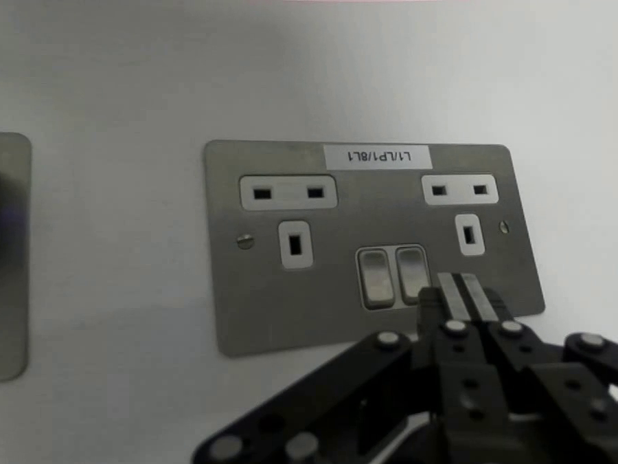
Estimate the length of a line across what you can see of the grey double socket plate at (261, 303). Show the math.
True size ≈ 14.5 cm
Opposite edges: (209, 250), (527, 226)
Apparent size = √((527 - 209)² + (250 - 226)²) = 319 px
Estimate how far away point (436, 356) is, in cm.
11.1
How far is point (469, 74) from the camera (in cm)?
24.2
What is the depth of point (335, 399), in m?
0.097
